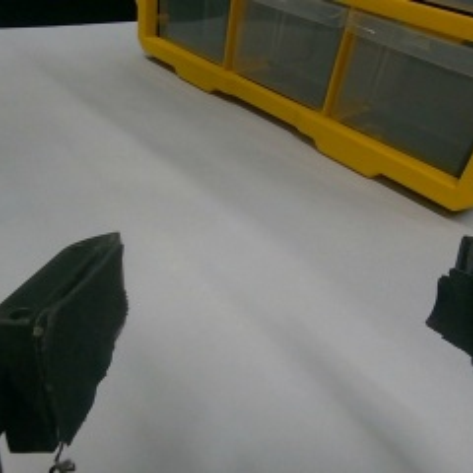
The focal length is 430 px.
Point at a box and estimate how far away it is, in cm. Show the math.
Pixel: (422, 85)
Edges: (384, 143), (435, 36)
Apparent span = √((435 − 384)² + (143 − 36)²) = 119 px
Real span ≈ 7.9 cm
Distance = focal length × real span / apparent span = 430 × 7.9 / 119 = 28.5 cm
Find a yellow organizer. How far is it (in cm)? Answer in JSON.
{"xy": [466, 60], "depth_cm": 25.7}
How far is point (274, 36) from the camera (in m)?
0.363
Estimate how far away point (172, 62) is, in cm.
44.9
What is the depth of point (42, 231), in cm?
23.3
